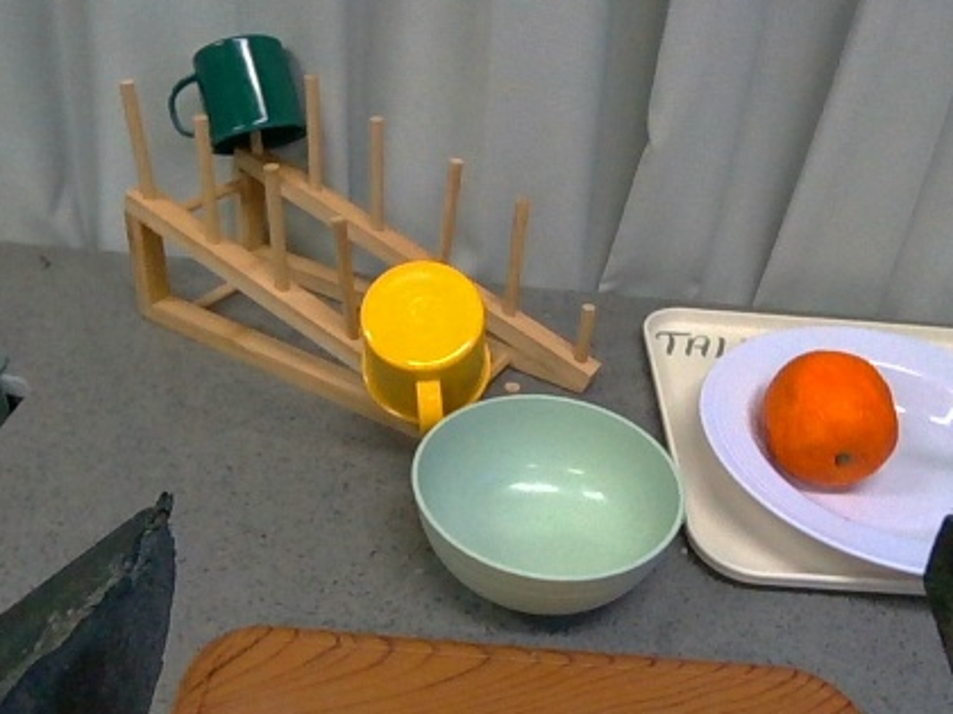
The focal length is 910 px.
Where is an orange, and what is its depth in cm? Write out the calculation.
Pixel: (831, 422)
Edges: (829, 350), (829, 486)
Span in the image = 486 - 350 = 136 px
Actual span: about 8.2 cm
Distance from the camera = focal length * actual span / span in the image = 910 * 8.2 / 136 = 54.9 cm
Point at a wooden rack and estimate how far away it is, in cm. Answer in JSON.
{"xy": [523, 352], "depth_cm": 63.2}
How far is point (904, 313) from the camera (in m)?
0.736
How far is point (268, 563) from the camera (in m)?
0.478
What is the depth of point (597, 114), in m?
0.653
